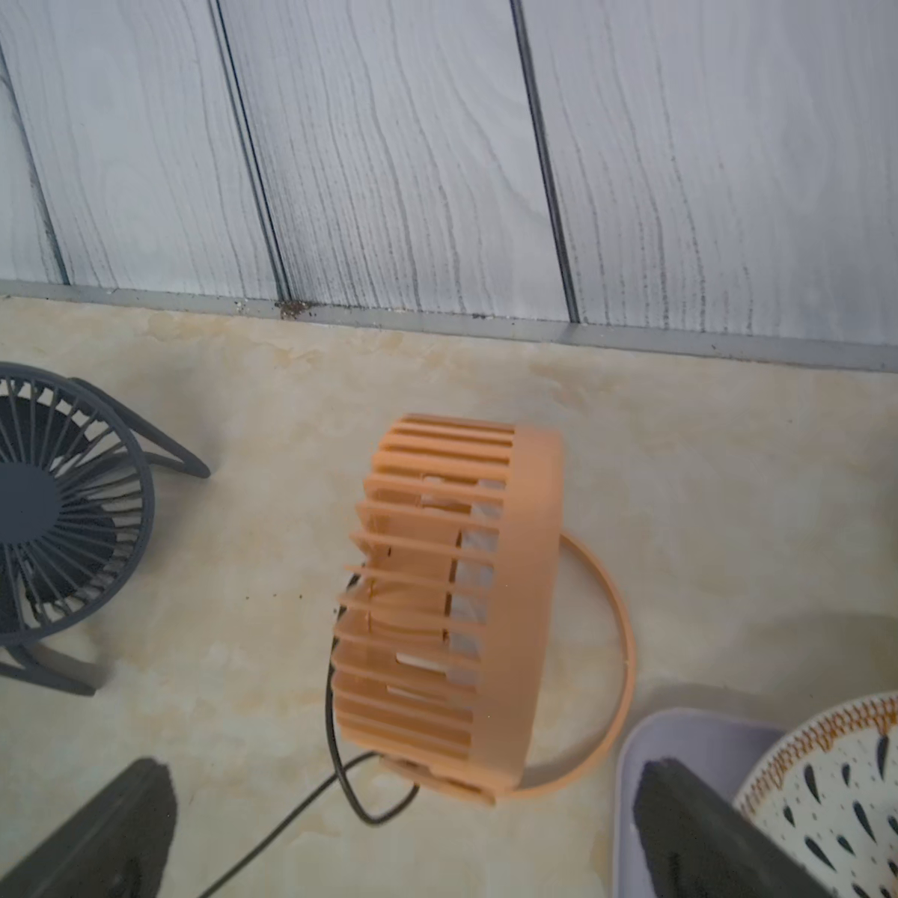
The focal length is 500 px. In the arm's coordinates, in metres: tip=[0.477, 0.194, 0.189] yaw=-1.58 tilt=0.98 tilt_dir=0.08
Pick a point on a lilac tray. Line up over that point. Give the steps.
Lilac tray: at (716, 743)
Spot straight below the gripper: (458, 777)
Gap right in the image ≈ 0.119 m
Gap up in the image ≈ 0.013 m
Image right, in the arm's axes = (cos(yaw), sin(yaw)) = (cos(-1.58), sin(-1.58)) = (-0.009, -1.000)
Image up, in the arm's axes = (-sin(yaw), cos(yaw)) = (1.000, -0.009)
Move = gap right · image right + gap up · image up = 0.119 · (-0.009, -1.000) + 0.013 · (1.000, -0.009) = (0.012, -0.119) m
Target = tip + move = (0.477, 0.194) + (0.012, -0.119) = (0.489, 0.075) m
Distance to move = √(0.012² + (-0.119)²) = 0.120 m
Lined up already (within 0.02 m)? 0.120 ≥ 0.02, so no
